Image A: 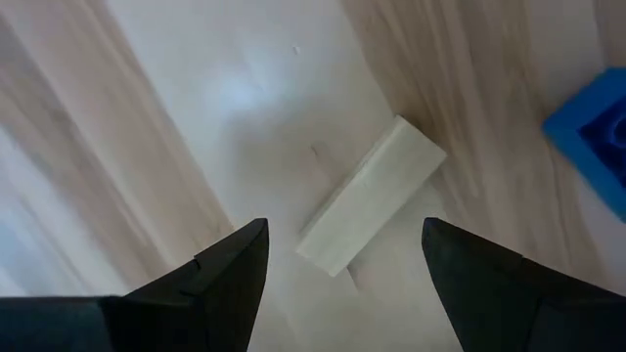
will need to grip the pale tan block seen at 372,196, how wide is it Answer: 2.7 cm
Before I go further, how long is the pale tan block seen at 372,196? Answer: 8.0 cm
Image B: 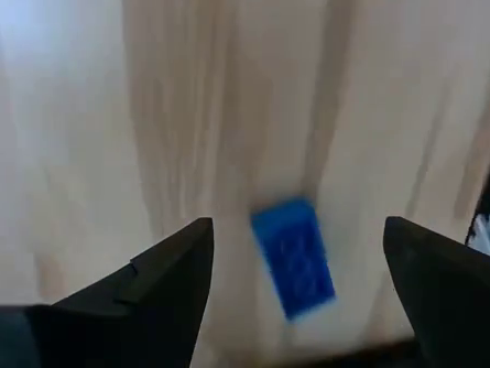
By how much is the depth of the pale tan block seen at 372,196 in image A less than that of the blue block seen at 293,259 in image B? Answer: 5.6 cm
